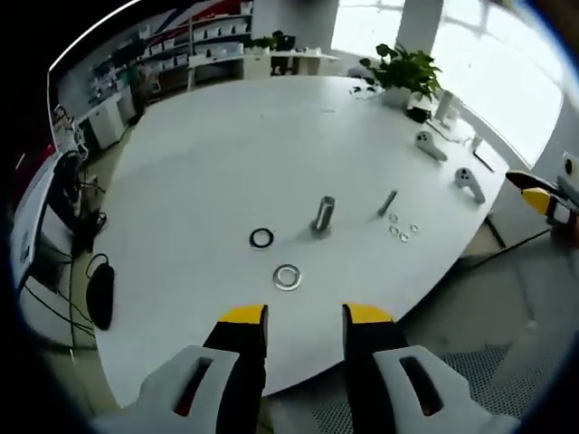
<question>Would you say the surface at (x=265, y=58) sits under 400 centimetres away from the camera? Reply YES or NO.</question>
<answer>YES</answer>
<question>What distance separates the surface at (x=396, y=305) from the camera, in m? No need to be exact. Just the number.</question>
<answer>0.23</answer>
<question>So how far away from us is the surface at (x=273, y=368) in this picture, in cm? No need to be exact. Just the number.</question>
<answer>17</answer>
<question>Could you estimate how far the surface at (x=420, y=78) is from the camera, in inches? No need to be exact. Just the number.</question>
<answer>22</answer>
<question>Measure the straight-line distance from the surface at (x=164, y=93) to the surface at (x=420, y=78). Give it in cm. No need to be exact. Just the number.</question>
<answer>496</answer>
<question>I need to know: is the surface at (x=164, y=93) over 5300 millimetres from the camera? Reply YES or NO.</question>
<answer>NO</answer>
